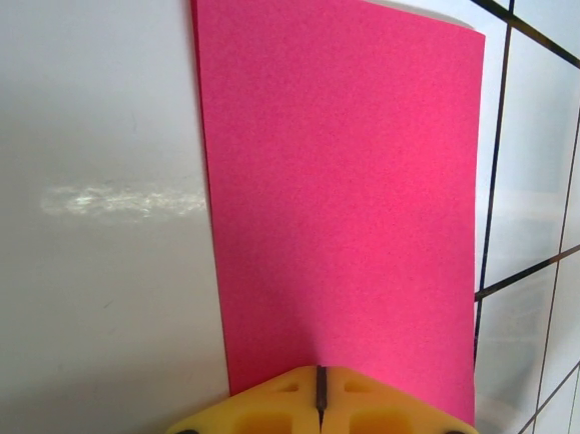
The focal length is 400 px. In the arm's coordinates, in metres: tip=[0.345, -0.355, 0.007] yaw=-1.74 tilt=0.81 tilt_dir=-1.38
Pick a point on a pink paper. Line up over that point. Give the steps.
Pink paper: pixel (340, 102)
Spot straight below the gripper: (313, 382)
Gap right in the image ≈ 0.008 m
Gap up in the image ≈ 0.065 m
Image right, in the arm's axes = (cos(yaw), sin(yaw)) = (cos(-1.74), sin(-1.74)) = (-0.168, -0.986)
Image up, in the arm's axes = (-sin(yaw), cos(yaw)) = (0.986, -0.168)
Move = gap right × image right + gap up × image up = 0.008 × (-0.168, -0.986) + 0.065 × (0.986, -0.168) = (0.063, -0.019) m
Goal = tip + move = (0.345, -0.355) + (0.063, -0.019) = (0.408, -0.374) m
Distance to move = √(0.063² + (-0.019)²) = 0.066 m
Lined up before moving (within 0.02 m)? 0.066 ≥ 0.02, so no
